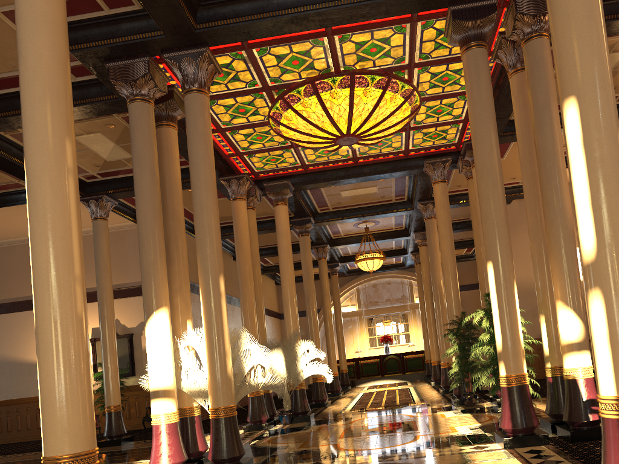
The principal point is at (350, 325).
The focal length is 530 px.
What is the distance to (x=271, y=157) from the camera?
477 inches

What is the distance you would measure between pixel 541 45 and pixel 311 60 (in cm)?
352

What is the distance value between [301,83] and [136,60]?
2.71m

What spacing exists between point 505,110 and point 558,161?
13.4 feet

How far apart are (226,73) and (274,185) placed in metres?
4.43

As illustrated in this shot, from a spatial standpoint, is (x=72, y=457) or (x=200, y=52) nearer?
(x=72, y=457)

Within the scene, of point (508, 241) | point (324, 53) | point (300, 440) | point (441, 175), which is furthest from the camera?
point (441, 175)

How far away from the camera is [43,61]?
3891mm

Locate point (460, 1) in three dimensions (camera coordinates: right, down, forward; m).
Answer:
(1.39, -4.29, 6.95)

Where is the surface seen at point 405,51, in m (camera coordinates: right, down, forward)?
(0.82, -4.42, 8.47)

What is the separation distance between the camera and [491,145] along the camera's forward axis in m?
6.98

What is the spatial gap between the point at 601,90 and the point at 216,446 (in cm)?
586

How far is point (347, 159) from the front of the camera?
500 inches

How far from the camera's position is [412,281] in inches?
1133

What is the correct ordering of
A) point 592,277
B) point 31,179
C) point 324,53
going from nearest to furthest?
point 592,277, point 31,179, point 324,53

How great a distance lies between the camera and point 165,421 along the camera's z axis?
7.15 meters

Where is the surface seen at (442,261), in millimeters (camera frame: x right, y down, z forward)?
(2188, -1546, 12633)

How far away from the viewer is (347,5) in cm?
679

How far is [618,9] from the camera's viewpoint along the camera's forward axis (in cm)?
774

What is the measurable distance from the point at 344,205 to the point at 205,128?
936 cm

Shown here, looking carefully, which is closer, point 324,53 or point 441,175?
point 324,53

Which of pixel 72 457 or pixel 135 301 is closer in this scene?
pixel 72 457

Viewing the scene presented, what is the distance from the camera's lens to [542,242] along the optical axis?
7.67 meters
